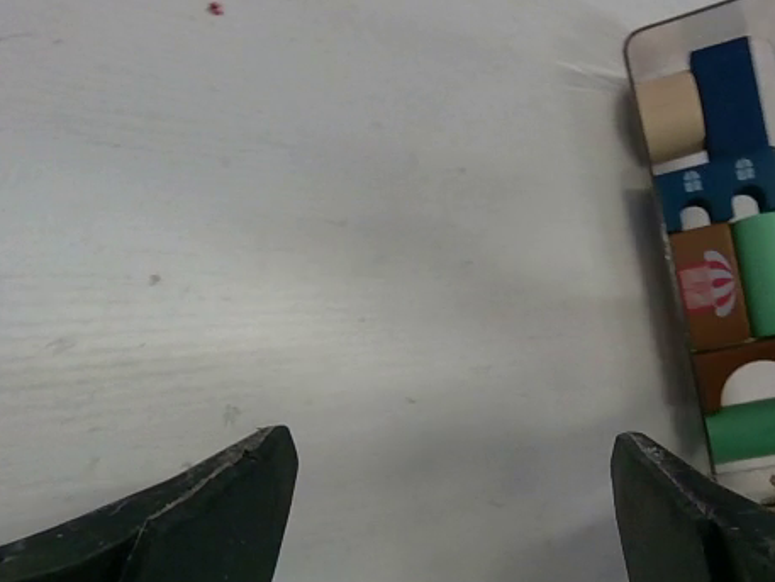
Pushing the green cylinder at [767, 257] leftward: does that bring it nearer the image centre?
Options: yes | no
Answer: yes
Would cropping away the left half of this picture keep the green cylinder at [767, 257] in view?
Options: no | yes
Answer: yes
